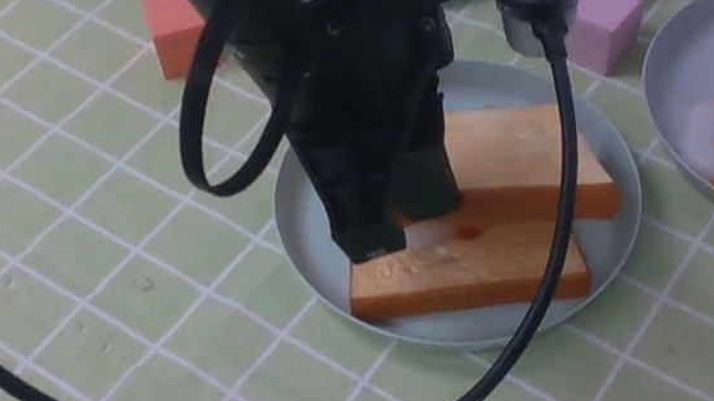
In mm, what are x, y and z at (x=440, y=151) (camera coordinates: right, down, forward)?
(33, -20, 463)

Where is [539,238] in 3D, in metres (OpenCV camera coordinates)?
(0.087, 0.018, 0.547)

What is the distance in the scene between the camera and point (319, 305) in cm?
56.8

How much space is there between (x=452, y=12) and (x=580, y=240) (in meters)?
0.187

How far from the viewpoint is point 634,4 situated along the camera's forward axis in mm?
638

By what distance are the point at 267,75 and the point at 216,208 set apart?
22.4 centimetres

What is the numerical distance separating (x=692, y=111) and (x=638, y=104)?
3.0 cm

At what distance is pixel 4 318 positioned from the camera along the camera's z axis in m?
0.577

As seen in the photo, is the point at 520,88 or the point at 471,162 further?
the point at 520,88

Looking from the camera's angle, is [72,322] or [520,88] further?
[520,88]

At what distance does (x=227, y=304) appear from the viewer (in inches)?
22.57

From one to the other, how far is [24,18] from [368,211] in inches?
14.65

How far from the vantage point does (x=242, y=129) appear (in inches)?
25.44

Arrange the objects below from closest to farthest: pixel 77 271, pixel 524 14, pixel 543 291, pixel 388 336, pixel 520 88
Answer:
1. pixel 524 14
2. pixel 543 291
3. pixel 388 336
4. pixel 77 271
5. pixel 520 88

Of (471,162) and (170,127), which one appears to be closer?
(471,162)

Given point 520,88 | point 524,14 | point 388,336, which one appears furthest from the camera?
point 520,88

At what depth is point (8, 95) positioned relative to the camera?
0.675 meters

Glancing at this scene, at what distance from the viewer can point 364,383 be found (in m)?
0.540

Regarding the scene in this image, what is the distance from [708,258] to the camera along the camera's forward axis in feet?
1.869

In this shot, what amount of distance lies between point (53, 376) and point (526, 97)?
0.944ft

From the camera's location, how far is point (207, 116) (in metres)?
0.654

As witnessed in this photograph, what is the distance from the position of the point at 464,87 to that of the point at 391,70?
0.240 meters

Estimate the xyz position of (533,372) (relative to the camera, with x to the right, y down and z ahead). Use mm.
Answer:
(82, 80, 537)
